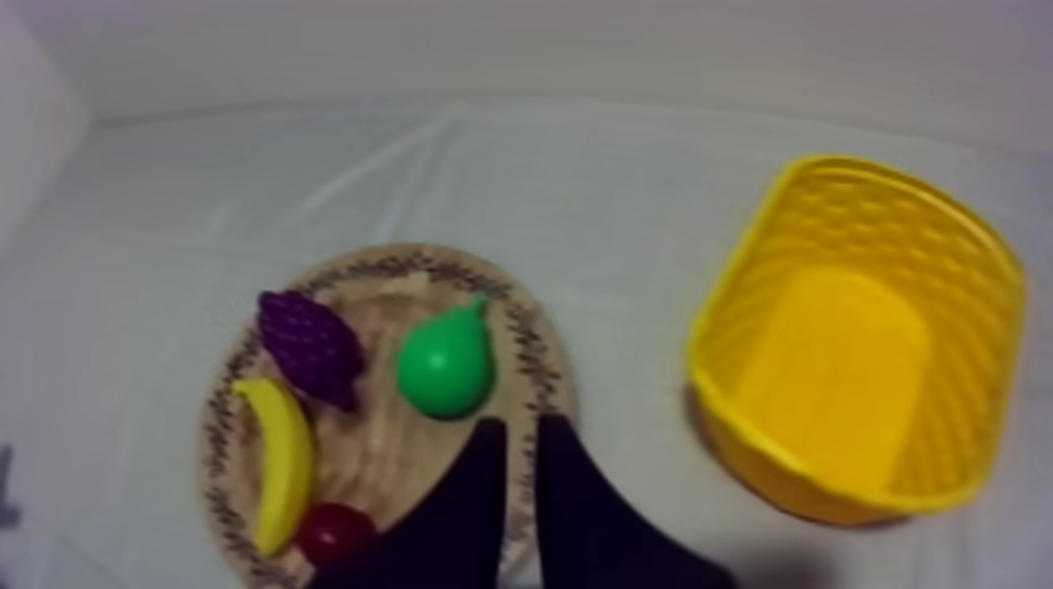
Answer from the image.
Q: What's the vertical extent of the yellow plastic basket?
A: 0.110 meters
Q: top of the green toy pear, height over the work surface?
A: 0.060 meters
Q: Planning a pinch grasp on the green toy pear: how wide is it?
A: 0.062 meters
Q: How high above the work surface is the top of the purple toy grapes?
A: 0.051 meters
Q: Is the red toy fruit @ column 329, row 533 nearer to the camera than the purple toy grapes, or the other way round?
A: The red toy fruit
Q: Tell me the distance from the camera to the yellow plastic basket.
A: 0.392 meters
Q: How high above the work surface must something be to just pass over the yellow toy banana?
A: 0.036 meters
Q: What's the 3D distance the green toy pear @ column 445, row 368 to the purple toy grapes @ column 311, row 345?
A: 0.108 meters
